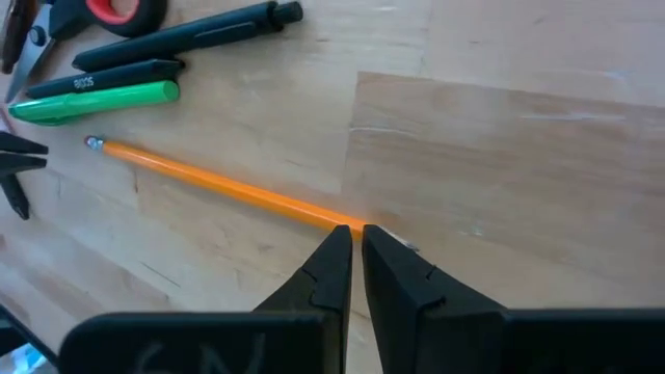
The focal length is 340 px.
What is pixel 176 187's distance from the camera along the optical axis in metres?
0.167

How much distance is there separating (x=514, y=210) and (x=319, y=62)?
0.253 ft

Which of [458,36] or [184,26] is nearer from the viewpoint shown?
[458,36]

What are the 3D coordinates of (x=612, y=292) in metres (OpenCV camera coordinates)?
(0.075, 0.028, 0.089)

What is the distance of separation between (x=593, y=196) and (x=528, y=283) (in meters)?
0.030

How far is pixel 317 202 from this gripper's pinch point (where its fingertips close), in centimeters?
2.8

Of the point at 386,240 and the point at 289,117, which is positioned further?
the point at 289,117

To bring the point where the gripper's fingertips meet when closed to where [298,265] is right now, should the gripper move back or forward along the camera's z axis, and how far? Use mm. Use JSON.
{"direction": "forward", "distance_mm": 31}

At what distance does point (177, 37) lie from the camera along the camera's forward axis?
0.442ft

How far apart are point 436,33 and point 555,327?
0.084m

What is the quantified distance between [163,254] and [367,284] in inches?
5.34

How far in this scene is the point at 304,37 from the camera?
115 mm

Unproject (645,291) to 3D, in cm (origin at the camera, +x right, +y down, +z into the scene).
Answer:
(8.0, 2.7, 8.6)

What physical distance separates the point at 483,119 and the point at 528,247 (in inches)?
1.53

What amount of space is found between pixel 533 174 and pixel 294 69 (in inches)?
3.28

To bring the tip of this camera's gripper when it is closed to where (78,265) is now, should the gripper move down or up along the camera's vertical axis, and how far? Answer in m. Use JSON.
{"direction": "down", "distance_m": 0.038}

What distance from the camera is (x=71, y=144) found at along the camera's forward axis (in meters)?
0.208

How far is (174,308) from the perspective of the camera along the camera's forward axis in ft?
0.634

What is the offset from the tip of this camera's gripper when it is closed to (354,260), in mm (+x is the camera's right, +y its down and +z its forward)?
(-2, 9, 16)

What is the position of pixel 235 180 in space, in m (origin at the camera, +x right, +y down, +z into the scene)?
(-0.042, -0.003, 0.146)

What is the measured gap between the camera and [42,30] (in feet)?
0.609

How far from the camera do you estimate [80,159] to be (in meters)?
0.206

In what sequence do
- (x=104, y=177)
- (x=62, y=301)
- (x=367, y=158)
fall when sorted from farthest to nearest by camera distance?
1. (x=62, y=301)
2. (x=104, y=177)
3. (x=367, y=158)

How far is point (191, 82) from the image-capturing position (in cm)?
14.6

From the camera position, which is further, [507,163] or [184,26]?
[184,26]

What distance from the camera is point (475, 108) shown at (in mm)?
95

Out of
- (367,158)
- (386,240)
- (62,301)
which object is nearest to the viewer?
(386,240)
